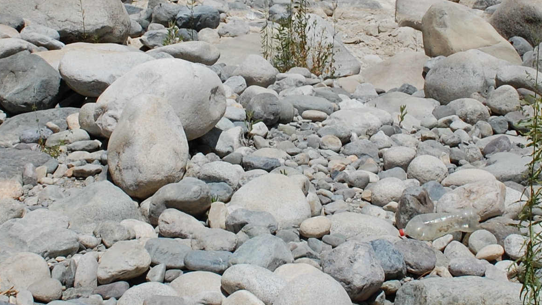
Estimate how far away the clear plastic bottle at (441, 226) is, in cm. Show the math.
Opposite edges: (403, 231), (478, 221)
True span ≈ 24.8 cm
Apparent span = √((478 - 403)² + (231 - 221)²) = 76 px
Focal length ≈ 830 px
Distance from the camera = focal length × true span / apparent span = 830 × 24.8 / 76 = 270.8 cm
